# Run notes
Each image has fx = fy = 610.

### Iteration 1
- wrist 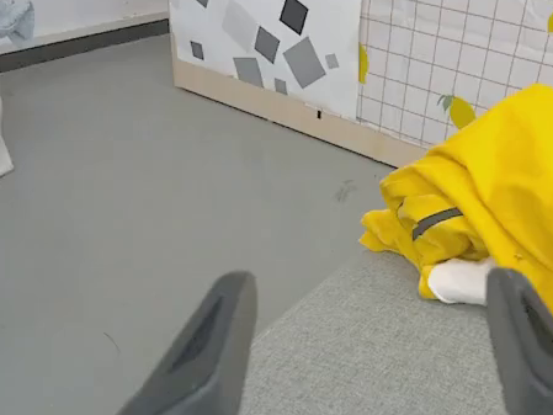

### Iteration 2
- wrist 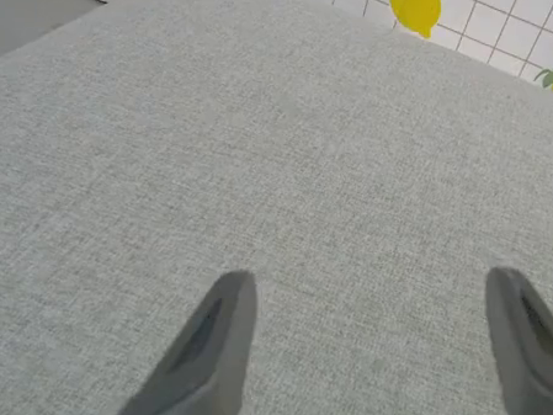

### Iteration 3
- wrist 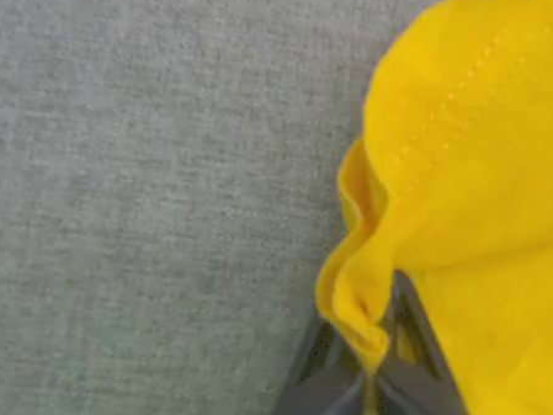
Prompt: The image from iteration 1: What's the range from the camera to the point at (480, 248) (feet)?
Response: 1.1 feet.

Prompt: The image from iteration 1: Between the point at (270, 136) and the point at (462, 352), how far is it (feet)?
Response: 3.8 feet.

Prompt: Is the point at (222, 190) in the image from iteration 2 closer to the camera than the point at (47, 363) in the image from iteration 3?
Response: No.

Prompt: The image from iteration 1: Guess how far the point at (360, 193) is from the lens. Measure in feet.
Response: 4.0 feet.

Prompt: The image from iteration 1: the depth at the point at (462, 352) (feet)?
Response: 1.0 feet.

